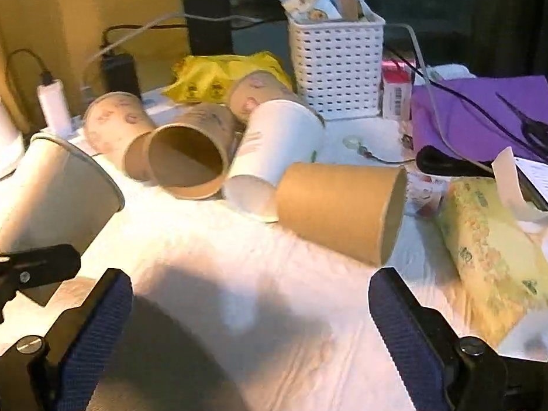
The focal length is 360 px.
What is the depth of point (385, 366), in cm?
17.5
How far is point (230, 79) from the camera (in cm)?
38.3
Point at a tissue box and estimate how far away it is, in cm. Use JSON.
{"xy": [512, 286], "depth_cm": 15.9}
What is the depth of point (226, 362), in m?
0.189
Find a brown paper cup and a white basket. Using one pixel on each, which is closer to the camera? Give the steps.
Brown paper cup: pixel (347, 209), depth: about 21.5 cm
White basket: pixel (337, 58), depth: about 36.1 cm
Comparison: 21.5 < 36.1
Closer to the camera: brown paper cup
